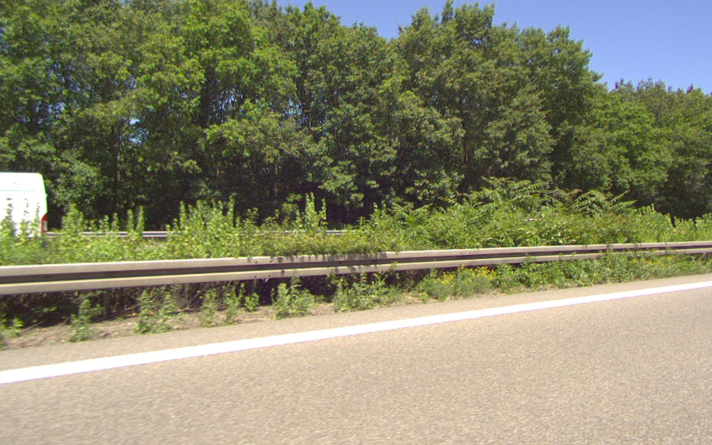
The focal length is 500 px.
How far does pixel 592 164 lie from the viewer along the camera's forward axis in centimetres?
4849

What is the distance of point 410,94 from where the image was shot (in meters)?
41.7

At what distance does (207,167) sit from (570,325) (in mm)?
39377

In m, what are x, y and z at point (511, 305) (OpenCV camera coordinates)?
(2.23, 1.15, 7.46)

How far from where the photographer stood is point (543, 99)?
50.8 meters

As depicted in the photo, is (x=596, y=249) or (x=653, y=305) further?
(x=596, y=249)

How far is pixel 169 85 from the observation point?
1222 inches

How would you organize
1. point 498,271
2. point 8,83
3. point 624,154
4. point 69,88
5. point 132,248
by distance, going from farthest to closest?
1. point 624,154
2. point 69,88
3. point 8,83
4. point 498,271
5. point 132,248

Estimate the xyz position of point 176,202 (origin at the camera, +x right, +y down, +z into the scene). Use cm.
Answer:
(-281, -29, 753)

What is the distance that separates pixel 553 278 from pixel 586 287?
95 cm

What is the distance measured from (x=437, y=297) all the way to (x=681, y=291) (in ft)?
15.5

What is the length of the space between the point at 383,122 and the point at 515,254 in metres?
32.9

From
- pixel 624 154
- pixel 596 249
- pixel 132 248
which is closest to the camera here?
pixel 132 248

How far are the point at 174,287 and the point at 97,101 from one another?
2691 centimetres

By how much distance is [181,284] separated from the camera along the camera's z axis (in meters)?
6.89

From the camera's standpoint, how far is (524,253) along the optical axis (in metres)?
10.1

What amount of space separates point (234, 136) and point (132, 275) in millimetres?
27076

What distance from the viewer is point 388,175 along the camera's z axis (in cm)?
4178

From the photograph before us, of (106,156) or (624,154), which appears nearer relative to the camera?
(106,156)

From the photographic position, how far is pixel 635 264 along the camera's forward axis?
11.5 m

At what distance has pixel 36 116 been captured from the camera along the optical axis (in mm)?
36424

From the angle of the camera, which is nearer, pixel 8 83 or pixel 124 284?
pixel 124 284

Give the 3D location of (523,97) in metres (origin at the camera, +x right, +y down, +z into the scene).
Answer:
(14.58, -10.54, 44.57)
